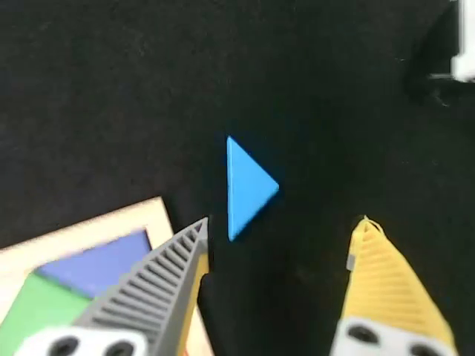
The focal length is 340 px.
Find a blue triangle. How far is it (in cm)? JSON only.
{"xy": [248, 190], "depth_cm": 16.4}
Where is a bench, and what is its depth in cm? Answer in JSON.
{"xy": [111, 89], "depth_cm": 15.8}
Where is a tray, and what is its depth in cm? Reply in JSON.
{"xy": [96, 225], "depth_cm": 15.2}
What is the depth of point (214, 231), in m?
0.16
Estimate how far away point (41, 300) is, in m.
0.15
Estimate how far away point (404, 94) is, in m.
0.17
